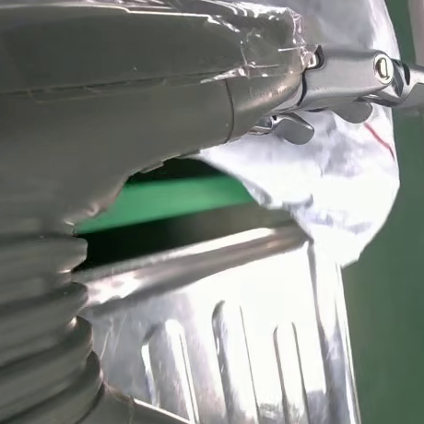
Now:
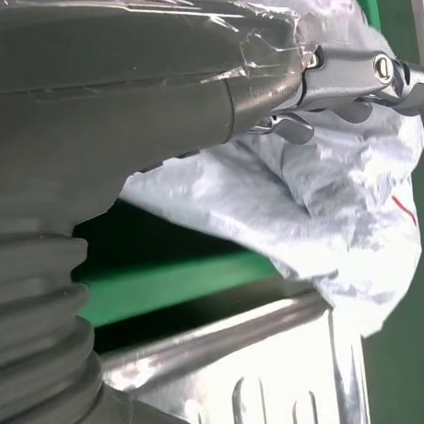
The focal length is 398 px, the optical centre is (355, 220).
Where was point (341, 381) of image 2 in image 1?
[322, 312]
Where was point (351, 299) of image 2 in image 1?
[328, 228]
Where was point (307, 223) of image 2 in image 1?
[279, 147]
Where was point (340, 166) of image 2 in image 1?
hidden
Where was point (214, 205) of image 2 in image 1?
hidden
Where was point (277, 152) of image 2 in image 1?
hidden
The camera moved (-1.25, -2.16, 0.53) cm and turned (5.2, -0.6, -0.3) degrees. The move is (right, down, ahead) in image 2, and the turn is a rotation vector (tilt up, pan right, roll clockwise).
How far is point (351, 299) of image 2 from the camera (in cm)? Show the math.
In image 1: (328, 228)
Lens distortion: small
Without the rotation = (328, 228) rotated by (-5.2, 0.6, 0.3) degrees = (332, 264)
Shift in y = 264 − 299 = -35 px
Pixels from centre = 264 − 220 = 44 px
Depth = (focal length × move down − pixels from centre × move ahead) / shift = (398 × (-2.16) − 44 × 0.53) / (-35) = (-859.68 − 23.32) / (-35) = -883 / (-35) = 25.2 cm
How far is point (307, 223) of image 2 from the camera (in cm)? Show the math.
In image 1: (279, 147)
Lens distortion: small
Without the rotation = (279, 147) rotated by (-5.2, 0.6, 0.3) degrees = (285, 184)
Shift in y = 184 − 223 = -39 px
Pixels from centre = 184 − 220 = -36 px
Depth = (focal length × move down − pixels from centre × move ahead) / shift = (398 × (-2.16) − (-36) × 0.53) / (-39) = (-859.68 − (-19.08)) / (-39) = -840.6 / (-39) = 21.6 cm
